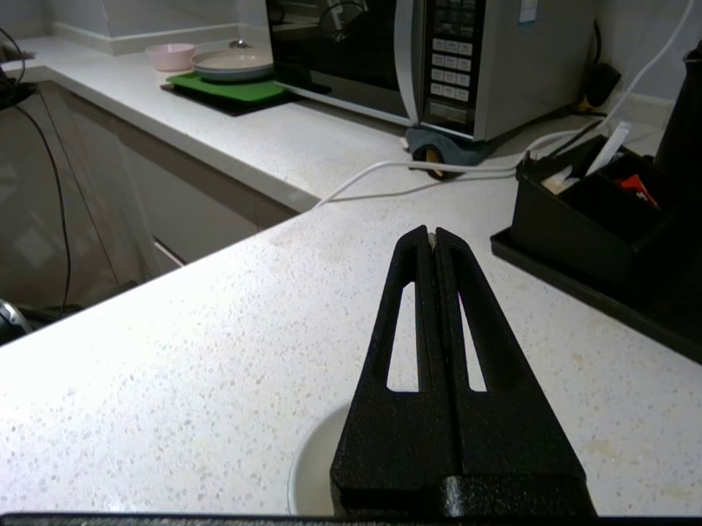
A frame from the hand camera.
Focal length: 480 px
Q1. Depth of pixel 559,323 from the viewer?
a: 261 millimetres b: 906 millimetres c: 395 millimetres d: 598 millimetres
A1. c

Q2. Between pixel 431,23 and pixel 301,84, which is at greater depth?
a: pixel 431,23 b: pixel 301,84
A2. b

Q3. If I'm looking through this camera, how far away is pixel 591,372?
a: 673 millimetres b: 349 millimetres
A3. b

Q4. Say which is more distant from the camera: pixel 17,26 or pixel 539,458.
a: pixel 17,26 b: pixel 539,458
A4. a

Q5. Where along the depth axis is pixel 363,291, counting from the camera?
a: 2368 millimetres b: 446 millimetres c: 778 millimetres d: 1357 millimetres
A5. b

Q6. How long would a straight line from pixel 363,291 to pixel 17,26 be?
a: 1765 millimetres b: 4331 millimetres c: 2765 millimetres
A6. a

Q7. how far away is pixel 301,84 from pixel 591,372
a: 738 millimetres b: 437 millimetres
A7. a

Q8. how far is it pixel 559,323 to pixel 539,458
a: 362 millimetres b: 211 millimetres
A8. a

